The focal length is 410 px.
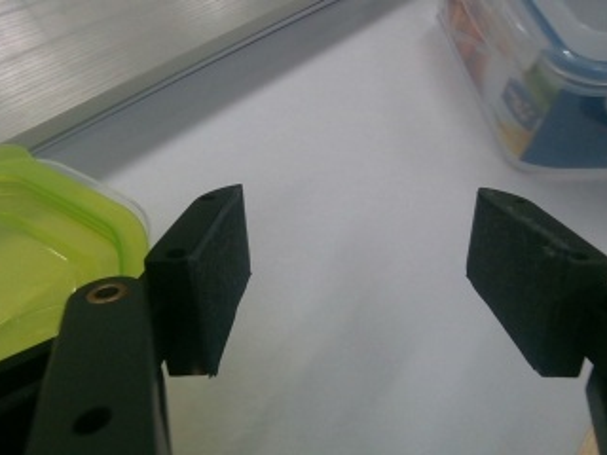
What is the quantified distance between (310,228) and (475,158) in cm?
10.4

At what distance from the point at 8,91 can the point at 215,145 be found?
0.113 m

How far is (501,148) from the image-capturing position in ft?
0.743

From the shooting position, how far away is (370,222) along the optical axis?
195 millimetres

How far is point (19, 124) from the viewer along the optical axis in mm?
213

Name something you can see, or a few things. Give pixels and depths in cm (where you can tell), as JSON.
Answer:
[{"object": "tub", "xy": [4, 247], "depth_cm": 18.6}, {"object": "clear box", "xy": [592, 84]}]

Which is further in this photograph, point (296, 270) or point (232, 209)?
point (296, 270)

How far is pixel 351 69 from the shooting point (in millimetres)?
269

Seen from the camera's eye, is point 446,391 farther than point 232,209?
Yes

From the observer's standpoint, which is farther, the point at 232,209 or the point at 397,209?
the point at 397,209

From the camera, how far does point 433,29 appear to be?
0.300 meters

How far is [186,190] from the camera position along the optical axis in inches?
8.14

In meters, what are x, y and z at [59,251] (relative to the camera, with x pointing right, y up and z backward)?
(-0.105, -0.010, -0.184)

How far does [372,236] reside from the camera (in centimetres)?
19.1

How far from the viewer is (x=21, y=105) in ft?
0.728

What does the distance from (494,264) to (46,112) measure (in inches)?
8.86

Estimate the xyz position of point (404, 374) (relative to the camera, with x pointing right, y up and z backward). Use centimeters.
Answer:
(3.8, -5.5, -15.3)
